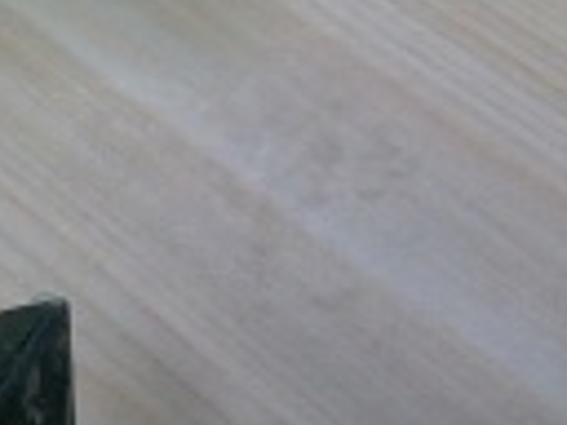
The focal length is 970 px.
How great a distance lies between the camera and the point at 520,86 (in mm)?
144

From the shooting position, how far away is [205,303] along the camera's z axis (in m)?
0.130

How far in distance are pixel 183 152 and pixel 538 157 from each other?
0.051 metres

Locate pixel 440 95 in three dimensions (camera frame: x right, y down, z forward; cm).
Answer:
(2.3, -1.7, 14.4)

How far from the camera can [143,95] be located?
14.6cm

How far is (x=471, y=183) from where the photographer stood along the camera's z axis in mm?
137

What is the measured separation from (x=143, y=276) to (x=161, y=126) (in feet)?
0.079

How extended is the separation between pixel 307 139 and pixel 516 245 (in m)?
0.034

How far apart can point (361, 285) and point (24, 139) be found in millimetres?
54

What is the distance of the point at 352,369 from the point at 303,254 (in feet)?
0.059

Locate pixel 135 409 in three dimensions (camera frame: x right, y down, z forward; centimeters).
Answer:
(-1.9, 2.6, 12.4)

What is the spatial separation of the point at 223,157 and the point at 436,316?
0.127 ft

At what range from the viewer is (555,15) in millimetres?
149

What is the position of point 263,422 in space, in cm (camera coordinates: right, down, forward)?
(-0.2, 2.7, 12.2)

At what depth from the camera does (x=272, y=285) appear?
0.430 ft

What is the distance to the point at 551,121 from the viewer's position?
0.140m

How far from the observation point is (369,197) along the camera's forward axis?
0.448 feet

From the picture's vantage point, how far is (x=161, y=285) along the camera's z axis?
0.433 ft
